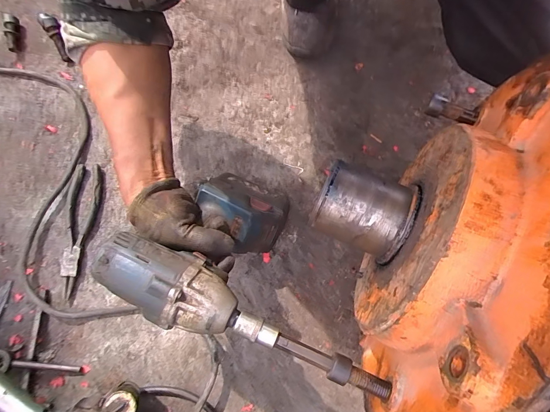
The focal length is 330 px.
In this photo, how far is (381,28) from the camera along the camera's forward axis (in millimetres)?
606

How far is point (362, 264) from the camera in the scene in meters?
0.394

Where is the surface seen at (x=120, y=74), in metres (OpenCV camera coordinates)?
(-0.166, -0.142, 0.353)

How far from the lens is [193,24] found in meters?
0.601

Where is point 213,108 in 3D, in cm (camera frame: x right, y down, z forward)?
(-10.6, -16.9, 56.6)

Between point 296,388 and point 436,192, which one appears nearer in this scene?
point 436,192

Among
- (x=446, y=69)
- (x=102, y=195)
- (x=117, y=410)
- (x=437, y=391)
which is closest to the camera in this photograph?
(x=437, y=391)

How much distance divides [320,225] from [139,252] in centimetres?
16.7

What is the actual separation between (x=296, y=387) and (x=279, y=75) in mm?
503

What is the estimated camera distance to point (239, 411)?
17.65 inches

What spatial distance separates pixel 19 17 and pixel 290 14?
1.462ft

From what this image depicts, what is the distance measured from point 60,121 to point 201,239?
15.64 inches

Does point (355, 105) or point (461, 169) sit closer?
point (461, 169)

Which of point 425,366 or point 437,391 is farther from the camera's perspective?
point 425,366

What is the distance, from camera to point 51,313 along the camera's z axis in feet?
1.559

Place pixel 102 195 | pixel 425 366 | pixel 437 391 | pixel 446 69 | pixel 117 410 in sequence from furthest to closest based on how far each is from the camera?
pixel 446 69 > pixel 102 195 > pixel 117 410 > pixel 425 366 > pixel 437 391

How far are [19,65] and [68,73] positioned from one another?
6.8 cm

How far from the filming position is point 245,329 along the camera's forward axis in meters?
0.289

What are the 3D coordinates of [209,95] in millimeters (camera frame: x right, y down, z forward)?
(-113, -192, 571)

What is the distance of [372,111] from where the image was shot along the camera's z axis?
1.870 ft

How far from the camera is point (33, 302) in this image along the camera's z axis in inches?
19.18

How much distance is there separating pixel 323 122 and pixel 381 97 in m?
0.114

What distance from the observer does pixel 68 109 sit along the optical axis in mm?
549
